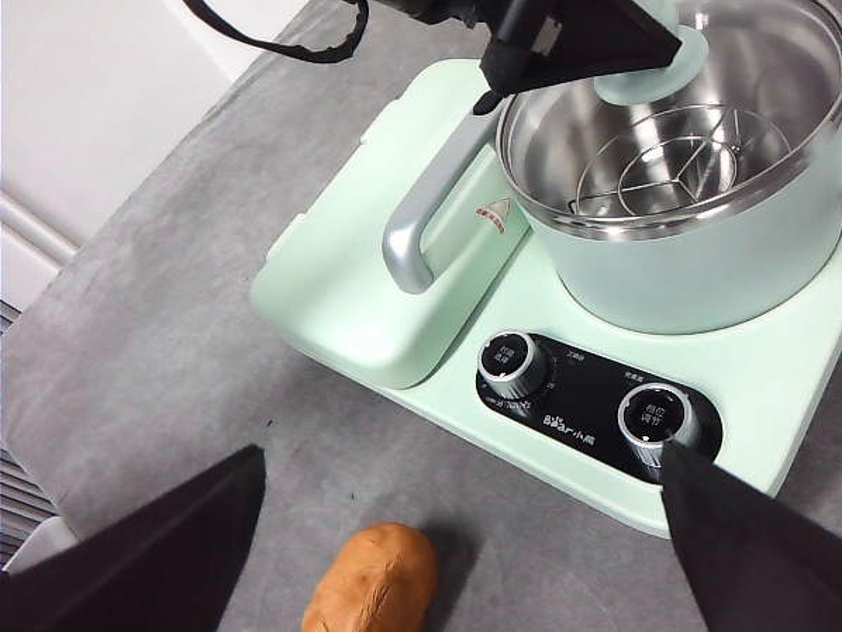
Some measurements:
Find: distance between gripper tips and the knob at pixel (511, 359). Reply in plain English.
The knob at pixel (511, 359) is located 0.21 meters from the end effector's fingertips.
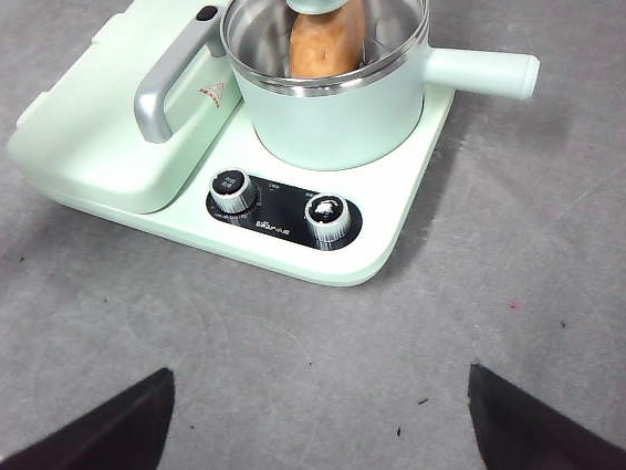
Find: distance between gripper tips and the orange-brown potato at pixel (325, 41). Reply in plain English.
The orange-brown potato at pixel (325, 41) is located 0.32 meters from the end effector's fingertips.
